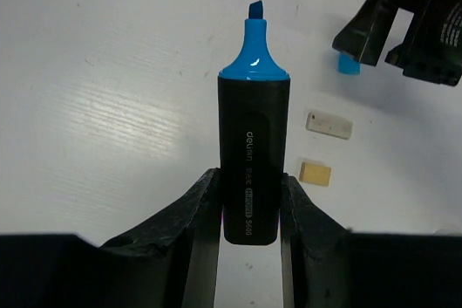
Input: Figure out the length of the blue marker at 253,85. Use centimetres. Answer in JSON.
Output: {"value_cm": 10.0}
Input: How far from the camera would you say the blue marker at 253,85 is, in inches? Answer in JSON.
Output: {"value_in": 5.0}
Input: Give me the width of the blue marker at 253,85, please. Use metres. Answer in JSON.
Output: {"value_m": 0.026}
